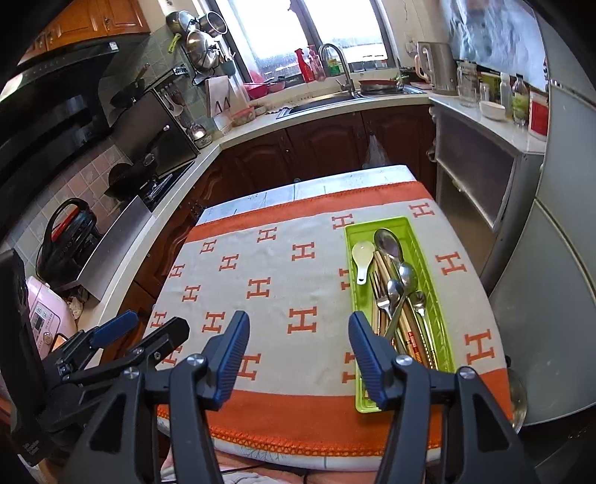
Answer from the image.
Estimate depth: the spot at pixel 280,352. In mm, please. Just the number. -> 320
Is the spot at pixel 339,81 nearer than 700 millimeters to the camera or not? (Y/N) -> N
What's the distance to the spot at pixel 121,146 from the camera position? In mm, please. Just the number. -> 854
Under 430 millimeters from the camera, the spot at pixel 297,381? (Y/N) -> Y
